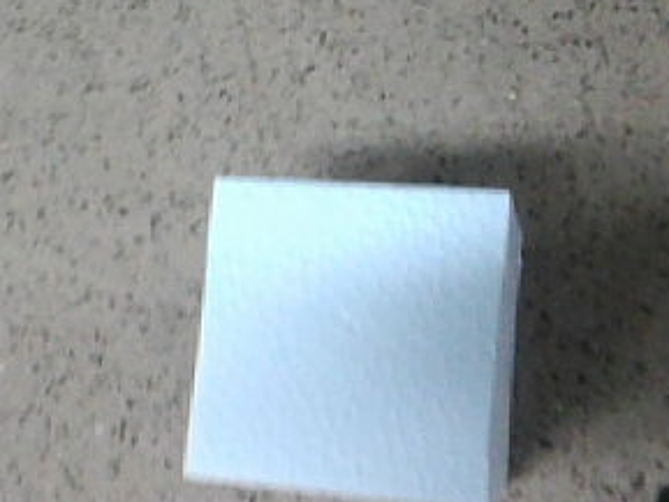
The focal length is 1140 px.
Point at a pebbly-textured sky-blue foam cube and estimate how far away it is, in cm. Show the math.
Location: (359, 299)
Opposite edges: (343, 496), (366, 184)
Size in the image = √((366 − 343)² + (496 − 184)²) = 313 px
Actual size ≈ 6.1 cm
Depth = focal length × actual size ÷ size in the image = 1140 × 6.1 ÷ 313 = 22.2 cm
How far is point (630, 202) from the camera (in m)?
0.270
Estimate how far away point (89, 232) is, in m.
0.304
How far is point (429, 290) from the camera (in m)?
0.219
